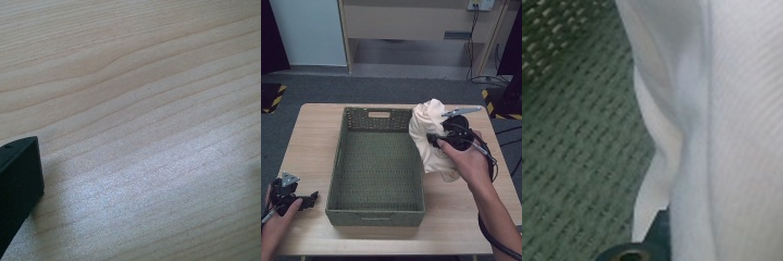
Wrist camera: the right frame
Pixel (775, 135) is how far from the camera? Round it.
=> around 5 centimetres
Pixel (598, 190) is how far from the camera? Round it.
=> around 35 centimetres
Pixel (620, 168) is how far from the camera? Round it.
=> around 35 centimetres
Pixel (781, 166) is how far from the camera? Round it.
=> around 5 centimetres
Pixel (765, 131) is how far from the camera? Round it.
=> around 5 centimetres
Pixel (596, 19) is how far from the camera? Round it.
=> around 44 centimetres
